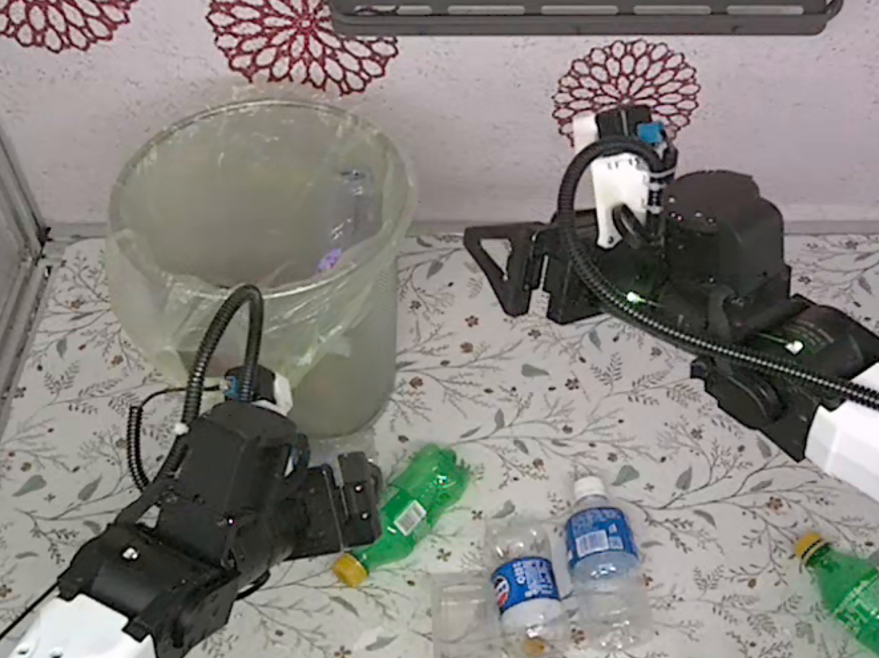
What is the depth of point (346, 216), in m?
0.987
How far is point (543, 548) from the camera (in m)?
0.949
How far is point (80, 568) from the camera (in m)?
0.559
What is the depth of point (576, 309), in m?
0.683
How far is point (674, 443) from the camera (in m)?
1.043
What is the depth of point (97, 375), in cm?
109.5
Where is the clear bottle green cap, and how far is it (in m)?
(468, 598), 0.882 m
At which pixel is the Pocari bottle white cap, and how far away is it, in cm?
(604, 598), 93.4 cm
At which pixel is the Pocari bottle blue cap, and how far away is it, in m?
(523, 574), 0.880 m
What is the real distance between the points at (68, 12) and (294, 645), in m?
0.692
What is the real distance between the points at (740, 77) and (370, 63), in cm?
41.8
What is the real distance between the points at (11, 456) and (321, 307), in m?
0.432
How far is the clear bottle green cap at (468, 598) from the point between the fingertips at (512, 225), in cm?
34.6
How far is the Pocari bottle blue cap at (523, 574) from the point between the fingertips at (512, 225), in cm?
32.4
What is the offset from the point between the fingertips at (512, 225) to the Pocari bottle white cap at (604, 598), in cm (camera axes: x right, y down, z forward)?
9.7, 33.5, 17.8
